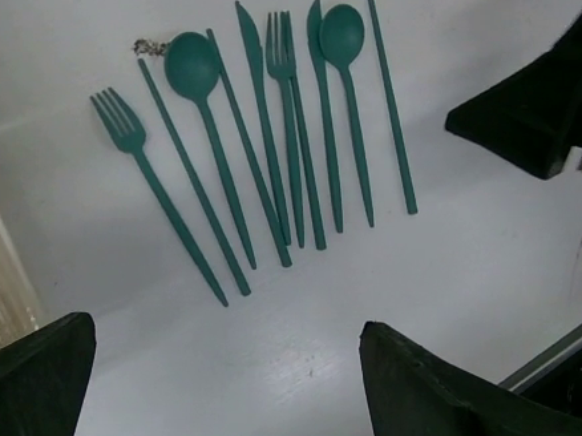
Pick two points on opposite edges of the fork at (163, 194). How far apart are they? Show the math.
Physical size ≈ 17.7 cm
Endpoints: (103, 91), (227, 304)
Apparent size = √((227 − 103)² + (304 − 91)²) = 246 px
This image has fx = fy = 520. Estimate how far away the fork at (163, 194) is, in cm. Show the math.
Distance = focal length × physical size / apparent size = 520 × 17.7 / 246 = 37.4 cm
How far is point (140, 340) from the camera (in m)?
0.378
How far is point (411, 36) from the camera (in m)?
0.449
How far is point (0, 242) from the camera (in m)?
0.188
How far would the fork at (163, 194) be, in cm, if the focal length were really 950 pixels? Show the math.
Distance = focal length × physical size / apparent size = 950 × 17.7 / 246 = 68.4 cm
